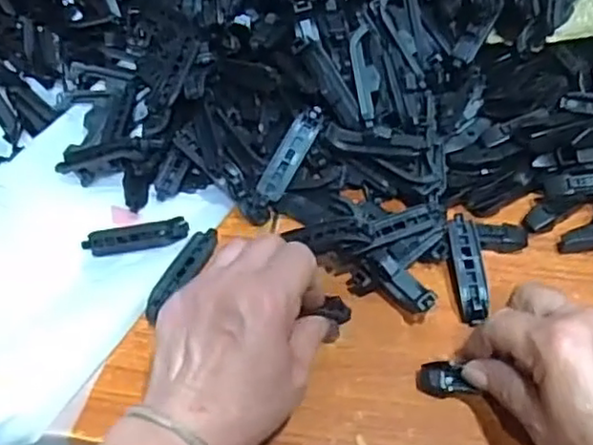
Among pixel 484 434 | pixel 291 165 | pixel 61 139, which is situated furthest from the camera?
pixel 61 139

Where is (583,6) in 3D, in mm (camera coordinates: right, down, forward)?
(217, -163, 501)

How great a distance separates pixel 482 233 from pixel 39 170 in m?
0.330

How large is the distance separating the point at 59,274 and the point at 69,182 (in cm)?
8.0

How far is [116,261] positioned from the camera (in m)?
0.464

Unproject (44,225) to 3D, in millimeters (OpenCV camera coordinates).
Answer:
(-181, 2, 475)

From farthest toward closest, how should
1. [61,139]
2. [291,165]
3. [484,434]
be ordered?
1. [61,139]
2. [291,165]
3. [484,434]

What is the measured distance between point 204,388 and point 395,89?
0.264 m

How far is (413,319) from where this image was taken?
0.426 metres

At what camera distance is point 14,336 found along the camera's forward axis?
1.412 ft

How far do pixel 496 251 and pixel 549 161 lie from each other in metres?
0.080

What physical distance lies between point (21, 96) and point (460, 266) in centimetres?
37.8

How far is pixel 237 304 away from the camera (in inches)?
12.99

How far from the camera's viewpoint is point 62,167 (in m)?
0.503

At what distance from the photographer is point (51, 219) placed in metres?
0.478

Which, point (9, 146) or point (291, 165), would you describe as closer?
point (291, 165)

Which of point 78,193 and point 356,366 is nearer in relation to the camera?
point 356,366

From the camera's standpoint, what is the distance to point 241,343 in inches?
12.76

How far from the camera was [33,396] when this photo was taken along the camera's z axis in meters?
0.406

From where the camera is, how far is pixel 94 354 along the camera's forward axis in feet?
1.393

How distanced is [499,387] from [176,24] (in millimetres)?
389

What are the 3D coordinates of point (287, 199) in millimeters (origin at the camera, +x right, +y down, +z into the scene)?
(-6, -17, 467)

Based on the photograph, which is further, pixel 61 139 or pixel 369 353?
pixel 61 139
